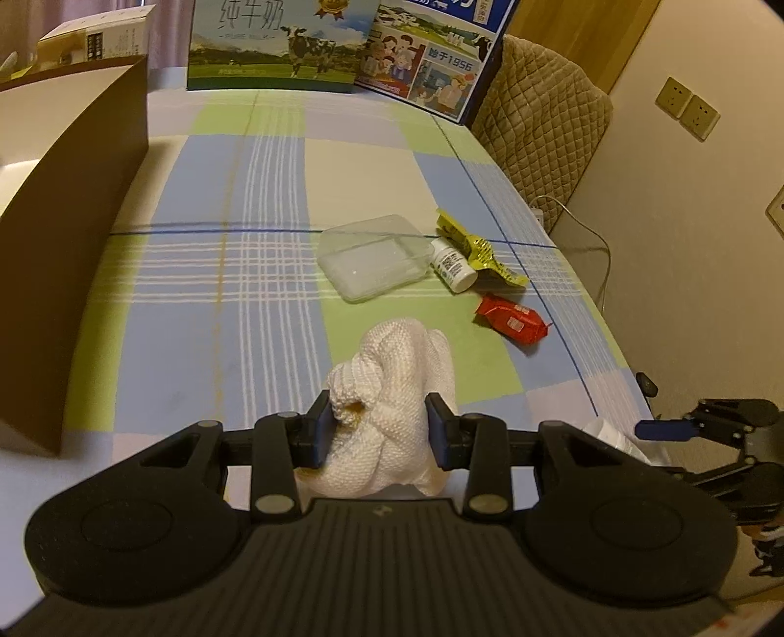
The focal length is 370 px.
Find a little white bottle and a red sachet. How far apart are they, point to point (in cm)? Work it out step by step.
Little white bottle: pixel (450, 264), depth ≈ 30.9 cm
Red sachet: pixel (521, 324), depth ≈ 28.5 cm
Offset in the image plane ≈ 7.5 cm
Depth offset = 30.9 − 28.5 = 2.4 cm
Distance = √(offset in the image plane² + depth offset²) = √(7.5² + 2.4²) = 7.9 cm
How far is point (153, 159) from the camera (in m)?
0.319
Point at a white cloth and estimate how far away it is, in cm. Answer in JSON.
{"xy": [379, 390], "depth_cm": 13.3}
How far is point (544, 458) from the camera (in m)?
0.080
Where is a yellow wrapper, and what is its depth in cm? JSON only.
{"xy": [475, 248], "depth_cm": 31.1}
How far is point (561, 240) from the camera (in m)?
0.966
